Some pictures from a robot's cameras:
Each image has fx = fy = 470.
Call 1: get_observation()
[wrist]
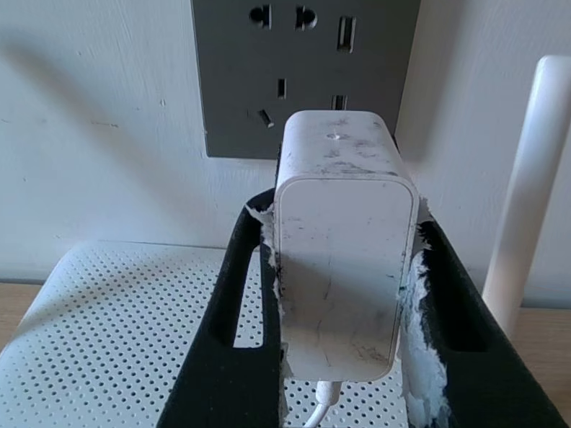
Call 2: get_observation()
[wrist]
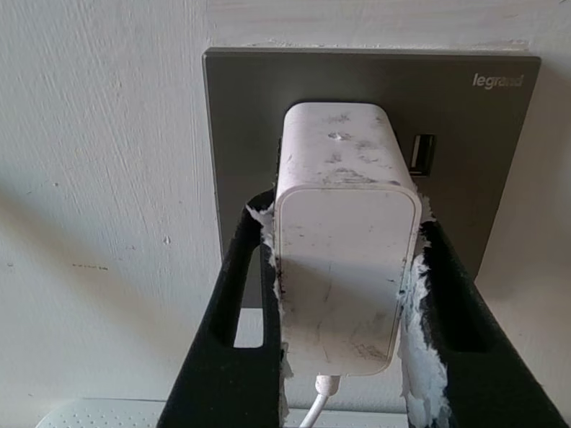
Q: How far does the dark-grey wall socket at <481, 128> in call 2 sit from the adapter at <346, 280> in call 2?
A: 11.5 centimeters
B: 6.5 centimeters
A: B
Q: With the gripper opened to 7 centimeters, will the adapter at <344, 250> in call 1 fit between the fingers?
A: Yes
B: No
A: A
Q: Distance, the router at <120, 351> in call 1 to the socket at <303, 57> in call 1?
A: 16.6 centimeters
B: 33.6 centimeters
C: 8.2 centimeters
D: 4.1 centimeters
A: A
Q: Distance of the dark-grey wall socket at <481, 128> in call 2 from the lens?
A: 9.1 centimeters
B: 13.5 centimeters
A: B
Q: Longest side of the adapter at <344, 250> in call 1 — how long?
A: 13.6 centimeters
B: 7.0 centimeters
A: B
